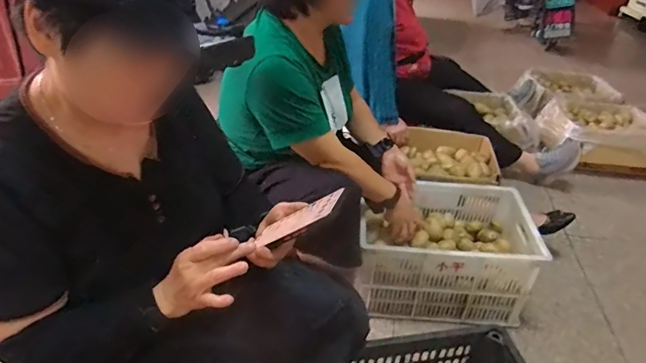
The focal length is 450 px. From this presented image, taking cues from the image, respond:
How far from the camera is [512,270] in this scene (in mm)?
1153

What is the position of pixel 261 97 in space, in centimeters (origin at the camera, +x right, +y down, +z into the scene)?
(-14.1, -19.3, 102.2)

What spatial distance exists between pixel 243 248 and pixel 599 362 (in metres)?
1.137

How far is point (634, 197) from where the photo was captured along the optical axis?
2012 millimetres

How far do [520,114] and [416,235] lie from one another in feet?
3.476

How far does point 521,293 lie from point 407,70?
0.954 m

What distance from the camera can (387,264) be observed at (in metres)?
1.144

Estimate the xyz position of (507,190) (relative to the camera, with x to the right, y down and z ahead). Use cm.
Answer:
(56.8, 2.8, 136.8)

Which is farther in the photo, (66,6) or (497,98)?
(497,98)

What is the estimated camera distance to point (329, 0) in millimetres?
1018

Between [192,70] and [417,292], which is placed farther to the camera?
[417,292]

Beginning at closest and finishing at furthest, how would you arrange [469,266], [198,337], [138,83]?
[138,83]
[198,337]
[469,266]

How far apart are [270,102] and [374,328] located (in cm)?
70.5

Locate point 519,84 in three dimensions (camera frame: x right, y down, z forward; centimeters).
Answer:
(112.2, -55.4, 254.6)

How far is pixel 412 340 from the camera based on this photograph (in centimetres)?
87.0

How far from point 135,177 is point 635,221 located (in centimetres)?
204.1

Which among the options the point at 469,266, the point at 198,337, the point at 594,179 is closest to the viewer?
the point at 198,337

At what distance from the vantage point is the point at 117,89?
57.3cm

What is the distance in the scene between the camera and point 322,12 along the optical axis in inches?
40.78

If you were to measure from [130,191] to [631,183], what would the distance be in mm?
2254

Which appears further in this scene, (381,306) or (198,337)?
(381,306)

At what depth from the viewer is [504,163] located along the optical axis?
1.887m

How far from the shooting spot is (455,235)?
4.280 feet
